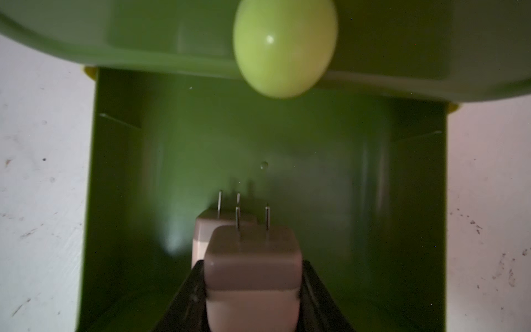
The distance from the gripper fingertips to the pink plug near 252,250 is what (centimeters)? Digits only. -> 2.8
